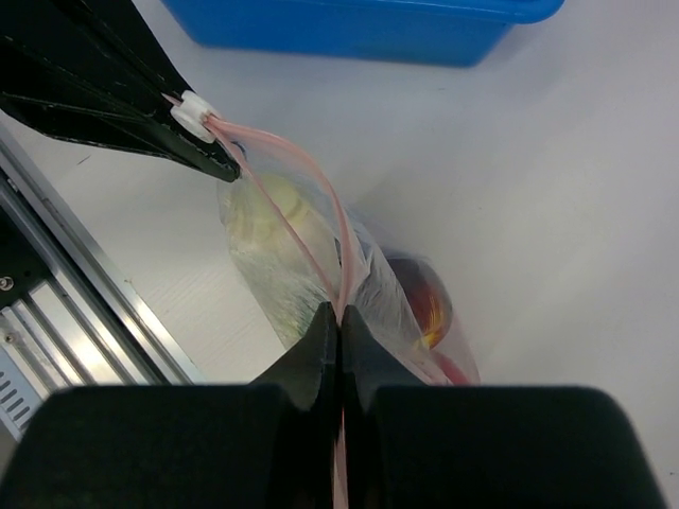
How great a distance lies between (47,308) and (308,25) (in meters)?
0.381

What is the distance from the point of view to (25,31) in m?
0.110

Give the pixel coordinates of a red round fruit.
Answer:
[419, 299]

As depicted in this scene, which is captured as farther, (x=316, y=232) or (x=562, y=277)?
(x=562, y=277)

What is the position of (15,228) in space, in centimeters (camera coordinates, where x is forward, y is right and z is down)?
(42.0, -33.6, -3.1)

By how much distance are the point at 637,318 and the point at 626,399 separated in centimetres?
8.4

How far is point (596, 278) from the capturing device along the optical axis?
438 millimetres

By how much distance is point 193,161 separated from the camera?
0.539 feet

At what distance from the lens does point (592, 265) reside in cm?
44.0

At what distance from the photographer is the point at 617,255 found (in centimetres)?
44.2

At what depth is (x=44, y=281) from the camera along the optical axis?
1.370 feet

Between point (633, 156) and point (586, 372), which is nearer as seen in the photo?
point (586, 372)

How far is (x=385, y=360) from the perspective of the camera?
0.303 ft

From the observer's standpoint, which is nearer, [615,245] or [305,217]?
[305,217]

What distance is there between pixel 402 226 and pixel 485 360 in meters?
0.161

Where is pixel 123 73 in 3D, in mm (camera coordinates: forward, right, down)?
(129, -69, -58)

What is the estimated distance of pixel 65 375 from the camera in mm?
405

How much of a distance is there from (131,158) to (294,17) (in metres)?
0.222
